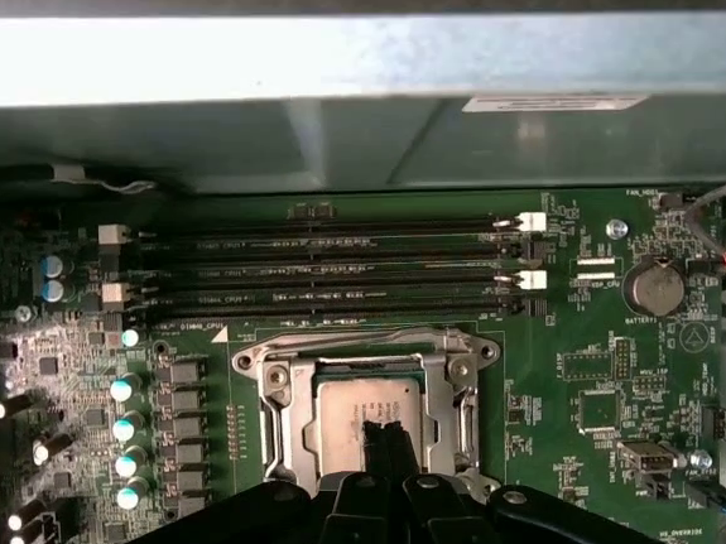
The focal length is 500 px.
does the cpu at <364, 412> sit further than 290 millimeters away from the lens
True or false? false
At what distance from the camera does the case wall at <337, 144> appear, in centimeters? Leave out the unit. 11.4
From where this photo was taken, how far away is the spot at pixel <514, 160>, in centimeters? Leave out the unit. 14.4
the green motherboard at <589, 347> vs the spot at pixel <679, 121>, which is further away green motherboard at <589, 347>
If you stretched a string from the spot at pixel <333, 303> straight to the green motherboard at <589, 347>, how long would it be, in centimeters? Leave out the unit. 10.4
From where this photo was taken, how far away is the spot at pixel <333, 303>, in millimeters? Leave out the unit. 192
